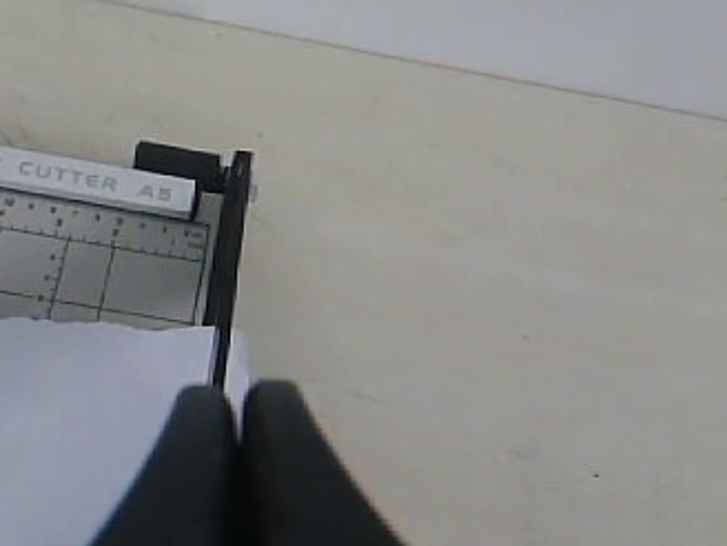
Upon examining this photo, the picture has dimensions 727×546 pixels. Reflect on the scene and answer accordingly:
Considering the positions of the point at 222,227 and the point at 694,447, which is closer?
the point at 222,227

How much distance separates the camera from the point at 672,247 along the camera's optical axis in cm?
58.0

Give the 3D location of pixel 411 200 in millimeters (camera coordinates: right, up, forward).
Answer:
(24, 37, 562)

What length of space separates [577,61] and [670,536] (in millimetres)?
243

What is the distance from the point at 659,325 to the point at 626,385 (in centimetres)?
3.9

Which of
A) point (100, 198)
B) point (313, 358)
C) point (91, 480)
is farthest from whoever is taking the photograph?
point (313, 358)

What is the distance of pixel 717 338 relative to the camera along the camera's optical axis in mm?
557

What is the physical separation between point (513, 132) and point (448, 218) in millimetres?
71

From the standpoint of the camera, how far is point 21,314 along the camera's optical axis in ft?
1.470

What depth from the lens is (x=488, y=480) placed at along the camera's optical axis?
498 millimetres

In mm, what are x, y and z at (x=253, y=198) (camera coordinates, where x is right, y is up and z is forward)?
(-54, 36, 541)

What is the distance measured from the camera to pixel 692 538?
50.5 cm

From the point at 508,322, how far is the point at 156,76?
0.722ft

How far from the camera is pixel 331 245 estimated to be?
1.768 ft

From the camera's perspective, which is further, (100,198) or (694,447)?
(694,447)

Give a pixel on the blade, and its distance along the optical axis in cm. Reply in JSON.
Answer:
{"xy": [229, 271], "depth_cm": 47.3}

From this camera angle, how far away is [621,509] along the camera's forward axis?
504 millimetres

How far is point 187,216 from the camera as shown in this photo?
1.580 feet
